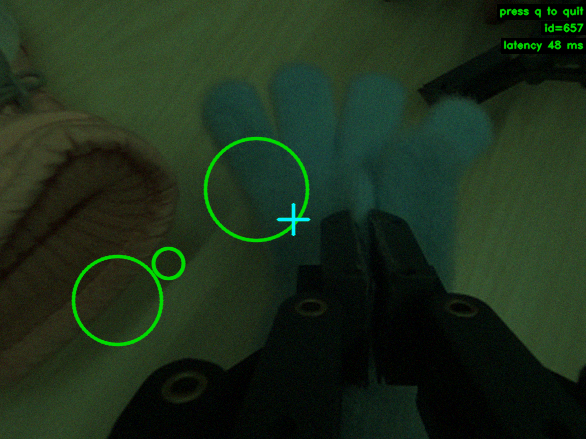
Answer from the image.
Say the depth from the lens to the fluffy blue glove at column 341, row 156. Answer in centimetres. 14.7 cm
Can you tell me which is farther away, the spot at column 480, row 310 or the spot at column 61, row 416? The spot at column 61, row 416
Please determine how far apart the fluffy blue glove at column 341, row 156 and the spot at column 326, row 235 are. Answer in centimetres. 5.8 cm
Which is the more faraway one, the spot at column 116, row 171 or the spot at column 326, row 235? The spot at column 116, row 171
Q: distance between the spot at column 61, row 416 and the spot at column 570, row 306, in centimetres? 19.9 cm
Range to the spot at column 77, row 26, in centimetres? 19.6 cm
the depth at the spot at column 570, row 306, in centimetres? 16.2 cm
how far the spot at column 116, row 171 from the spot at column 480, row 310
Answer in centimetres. 11.0 cm
